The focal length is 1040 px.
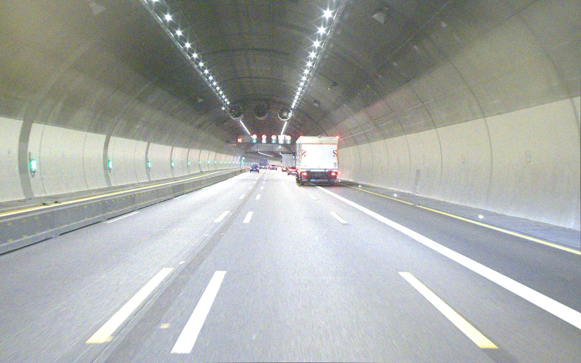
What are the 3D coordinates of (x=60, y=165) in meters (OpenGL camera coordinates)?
(-10.00, 0.56, -45.54)

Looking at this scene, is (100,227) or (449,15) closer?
(100,227)

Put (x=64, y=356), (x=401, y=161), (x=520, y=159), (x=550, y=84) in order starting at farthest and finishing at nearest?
(x=401, y=161) > (x=520, y=159) > (x=550, y=84) > (x=64, y=356)

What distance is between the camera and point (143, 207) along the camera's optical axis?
3239 cm

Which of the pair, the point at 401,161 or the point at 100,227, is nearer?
the point at 100,227

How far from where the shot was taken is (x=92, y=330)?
928 centimetres

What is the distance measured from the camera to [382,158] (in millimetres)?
73413

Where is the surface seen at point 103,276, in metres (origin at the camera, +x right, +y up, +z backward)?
(-2.43, -1.29, -13.63)

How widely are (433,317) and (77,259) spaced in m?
7.39

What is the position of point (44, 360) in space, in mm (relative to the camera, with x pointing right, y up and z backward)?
(-1893, -1406, -8033)

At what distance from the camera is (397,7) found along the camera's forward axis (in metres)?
33.6

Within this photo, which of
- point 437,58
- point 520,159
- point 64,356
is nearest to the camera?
point 64,356

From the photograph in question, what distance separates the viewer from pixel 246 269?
14710 mm

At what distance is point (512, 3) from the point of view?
23899 millimetres

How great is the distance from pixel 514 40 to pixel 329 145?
43.1 m

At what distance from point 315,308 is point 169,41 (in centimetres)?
4002

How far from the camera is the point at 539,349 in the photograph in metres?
8.58

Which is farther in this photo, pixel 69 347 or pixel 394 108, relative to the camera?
pixel 394 108

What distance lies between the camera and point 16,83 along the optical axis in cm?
3516

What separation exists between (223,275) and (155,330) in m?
4.44

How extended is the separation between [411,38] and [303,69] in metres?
32.9

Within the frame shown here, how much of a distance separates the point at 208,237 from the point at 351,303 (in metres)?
9.73

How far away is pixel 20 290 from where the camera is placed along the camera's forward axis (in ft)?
39.9
